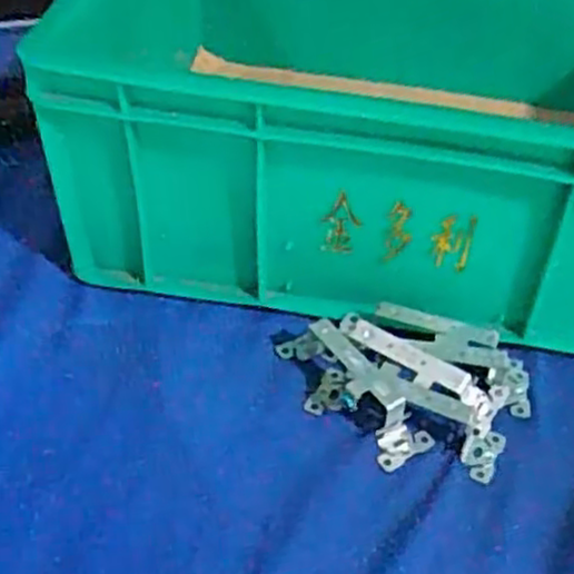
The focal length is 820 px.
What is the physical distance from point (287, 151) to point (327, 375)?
0.401 feet

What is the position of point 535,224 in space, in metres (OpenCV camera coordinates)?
(0.131, -0.033, 0.427)

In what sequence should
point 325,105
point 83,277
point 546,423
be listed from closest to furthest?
point 325,105 → point 546,423 → point 83,277

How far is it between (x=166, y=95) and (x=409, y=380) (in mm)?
185

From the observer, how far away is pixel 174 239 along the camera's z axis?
48.4 centimetres

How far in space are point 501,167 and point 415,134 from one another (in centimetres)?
4.6

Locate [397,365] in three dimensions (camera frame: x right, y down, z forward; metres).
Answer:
(0.059, 0.042, 0.431)

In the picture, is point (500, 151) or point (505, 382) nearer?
point (500, 151)

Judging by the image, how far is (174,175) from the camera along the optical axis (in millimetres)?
451

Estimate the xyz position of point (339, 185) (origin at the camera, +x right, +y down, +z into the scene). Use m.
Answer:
(0.028, -0.052, 0.431)

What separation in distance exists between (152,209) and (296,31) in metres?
0.24

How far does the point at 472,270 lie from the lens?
45.7cm

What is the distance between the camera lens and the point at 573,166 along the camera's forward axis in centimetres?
39.3

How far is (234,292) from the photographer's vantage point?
1.618 feet

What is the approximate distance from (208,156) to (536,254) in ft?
0.60

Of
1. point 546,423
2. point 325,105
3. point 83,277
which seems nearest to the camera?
point 325,105

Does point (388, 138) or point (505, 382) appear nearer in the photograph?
point (388, 138)

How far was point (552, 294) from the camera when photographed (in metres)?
0.46

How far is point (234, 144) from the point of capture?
1.388 feet

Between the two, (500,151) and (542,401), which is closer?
(500,151)

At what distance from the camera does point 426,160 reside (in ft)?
1.33

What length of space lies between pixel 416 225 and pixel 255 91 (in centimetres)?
11.2

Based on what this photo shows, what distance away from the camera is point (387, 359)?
0.43 metres
